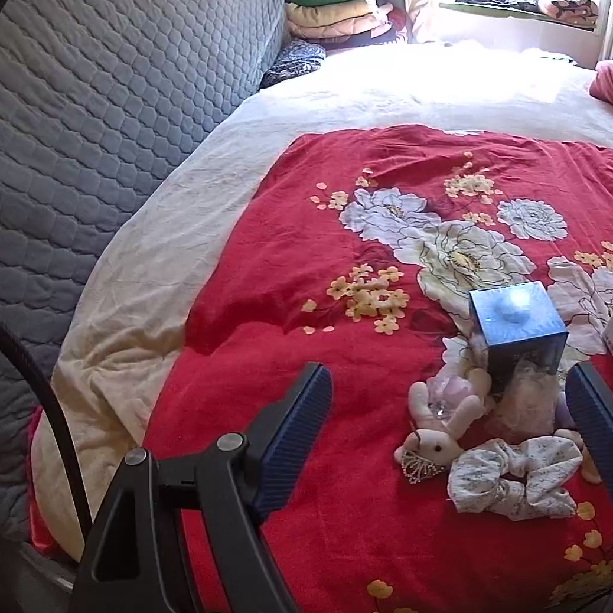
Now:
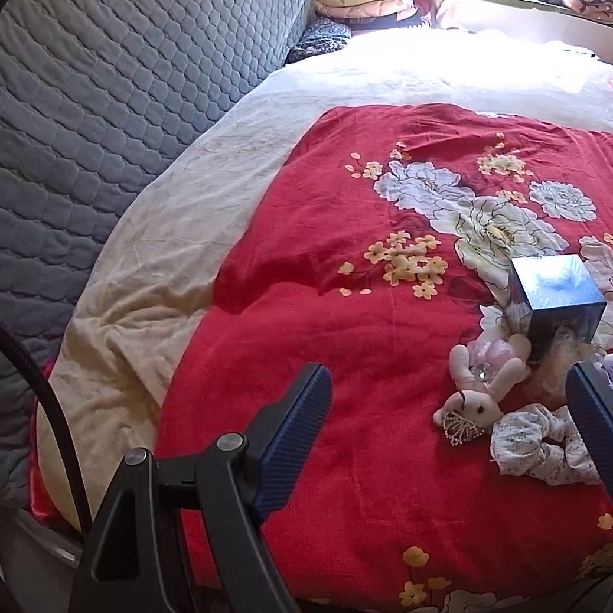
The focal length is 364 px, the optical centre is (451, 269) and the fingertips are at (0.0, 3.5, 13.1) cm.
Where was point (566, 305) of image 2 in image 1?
[524, 338]
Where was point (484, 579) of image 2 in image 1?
[450, 610]
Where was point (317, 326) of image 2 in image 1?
[280, 367]
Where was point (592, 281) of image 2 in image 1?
[555, 308]
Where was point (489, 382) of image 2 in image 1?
[447, 420]
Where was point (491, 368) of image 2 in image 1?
[448, 406]
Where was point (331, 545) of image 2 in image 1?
[300, 575]
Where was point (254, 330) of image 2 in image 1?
[222, 372]
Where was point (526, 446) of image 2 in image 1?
[482, 485]
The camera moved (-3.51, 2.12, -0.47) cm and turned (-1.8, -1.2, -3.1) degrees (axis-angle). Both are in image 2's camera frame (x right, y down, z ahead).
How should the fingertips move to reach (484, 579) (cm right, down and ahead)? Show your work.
Match in image 1: (450, 610)
Lens distortion: too large to triangulate
Estimated depth ≈ 19.6 cm
Right of the camera ≈ 2.4 cm
Down from the camera ≈ 23.0 cm
Offset = (right, down, depth) - fingertips = (2.4, 23.0, 19.6) - (0.0, 3.5, 13.1) = (2.4, 19.5, 6.5) cm
Between the fingers? no
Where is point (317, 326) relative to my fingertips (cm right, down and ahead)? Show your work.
Match in image 1: (280, 367)
Lens distortion: too large to triangulate
Estimated depth ≈ 31.7 cm
Right of the camera ≈ -12.4 cm
Down from the camera ≈ 5.3 cm
Offset = (right, down, depth) - fingertips = (-12.4, 5.3, 31.7) - (0.0, 3.5, 13.1) = (-12.4, 1.8, 18.6) cm
Between the fingers? no
